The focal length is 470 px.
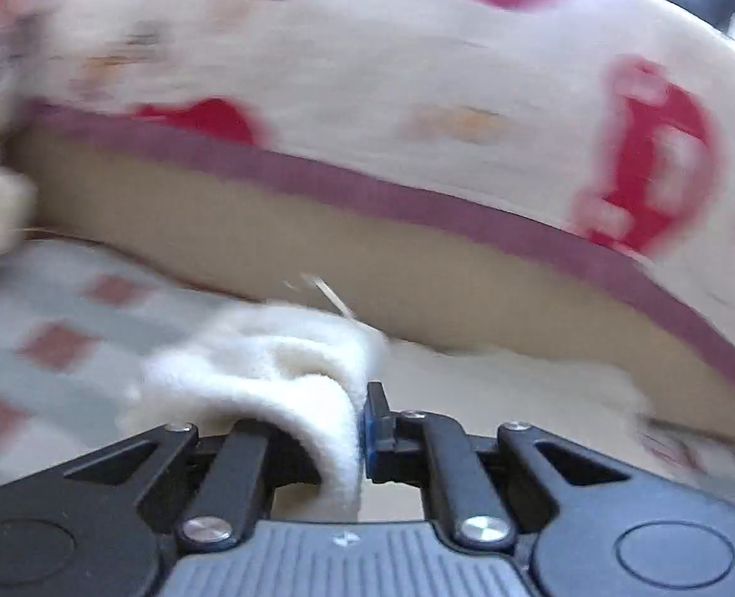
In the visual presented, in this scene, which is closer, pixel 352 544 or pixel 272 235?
pixel 352 544

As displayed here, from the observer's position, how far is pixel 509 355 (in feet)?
1.986

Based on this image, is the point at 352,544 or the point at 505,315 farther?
the point at 505,315

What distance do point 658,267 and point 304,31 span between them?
50.8cm

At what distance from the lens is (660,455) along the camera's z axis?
0.586 meters

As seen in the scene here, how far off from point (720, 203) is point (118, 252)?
2.697 feet

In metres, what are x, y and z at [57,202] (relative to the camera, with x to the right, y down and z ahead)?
(-0.446, -0.138, 0.572)

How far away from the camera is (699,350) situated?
1.866ft

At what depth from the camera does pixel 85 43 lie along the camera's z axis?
1.534ft

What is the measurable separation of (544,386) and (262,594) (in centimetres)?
59.9

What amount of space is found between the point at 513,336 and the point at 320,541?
0.568 meters

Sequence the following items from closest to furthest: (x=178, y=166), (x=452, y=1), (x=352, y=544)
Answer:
(x=352, y=544), (x=452, y=1), (x=178, y=166)

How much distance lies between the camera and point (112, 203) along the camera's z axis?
567 millimetres

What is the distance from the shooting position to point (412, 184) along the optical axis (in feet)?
1.688

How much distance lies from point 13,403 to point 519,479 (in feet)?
1.438

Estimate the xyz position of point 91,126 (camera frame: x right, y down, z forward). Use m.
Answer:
(-0.358, -0.225, 0.516)

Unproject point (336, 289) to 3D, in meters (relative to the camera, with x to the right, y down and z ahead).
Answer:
(-0.039, -0.011, 0.592)

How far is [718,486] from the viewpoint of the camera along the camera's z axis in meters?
0.551

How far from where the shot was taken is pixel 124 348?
1.514ft

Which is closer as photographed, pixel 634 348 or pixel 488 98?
pixel 488 98

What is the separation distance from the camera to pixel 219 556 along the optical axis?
0.190ft

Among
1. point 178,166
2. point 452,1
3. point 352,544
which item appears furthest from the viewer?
point 178,166

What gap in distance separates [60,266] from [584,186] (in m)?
0.661
